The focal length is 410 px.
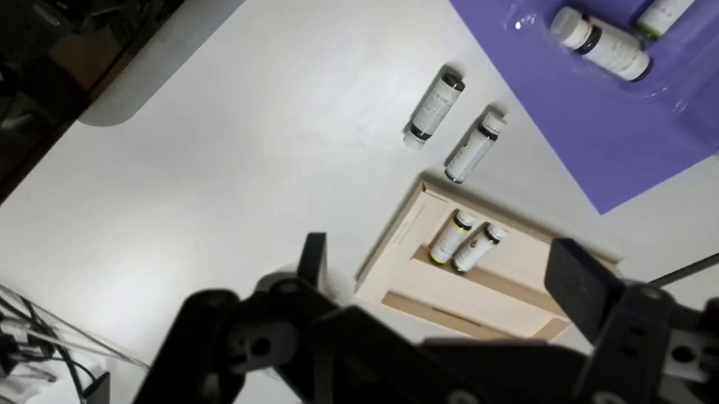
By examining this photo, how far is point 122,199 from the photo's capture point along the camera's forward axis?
490 mm

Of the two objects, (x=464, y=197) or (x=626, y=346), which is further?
(x=464, y=197)

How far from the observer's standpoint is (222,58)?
0.40 m

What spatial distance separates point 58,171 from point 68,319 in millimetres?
264

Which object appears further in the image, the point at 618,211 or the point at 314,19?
the point at 618,211

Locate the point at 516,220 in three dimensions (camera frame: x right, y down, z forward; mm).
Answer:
(184, 19, 493)

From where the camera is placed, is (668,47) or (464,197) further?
(464,197)

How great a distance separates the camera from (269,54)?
1.288 feet

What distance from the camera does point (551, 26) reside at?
0.36 m

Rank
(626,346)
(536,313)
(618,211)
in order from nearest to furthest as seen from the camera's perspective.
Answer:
(626,346)
(618,211)
(536,313)

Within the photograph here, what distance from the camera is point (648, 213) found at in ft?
1.59

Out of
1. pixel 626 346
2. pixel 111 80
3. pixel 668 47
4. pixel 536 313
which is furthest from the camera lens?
pixel 536 313

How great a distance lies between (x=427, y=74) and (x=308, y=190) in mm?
184

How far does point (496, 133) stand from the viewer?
0.41 m

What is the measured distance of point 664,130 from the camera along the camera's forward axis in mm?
422

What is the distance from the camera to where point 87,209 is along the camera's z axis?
0.50m

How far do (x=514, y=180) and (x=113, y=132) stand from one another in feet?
1.45

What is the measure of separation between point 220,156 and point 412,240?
0.24 m

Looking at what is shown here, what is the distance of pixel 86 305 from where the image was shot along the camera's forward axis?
592 millimetres

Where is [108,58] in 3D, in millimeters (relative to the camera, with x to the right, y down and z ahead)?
(-257, -148, 416)

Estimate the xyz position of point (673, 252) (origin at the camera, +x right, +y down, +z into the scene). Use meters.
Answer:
(0.389, 0.060, 0.515)

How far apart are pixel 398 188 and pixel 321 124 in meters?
0.11

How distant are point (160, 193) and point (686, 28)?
0.55 m
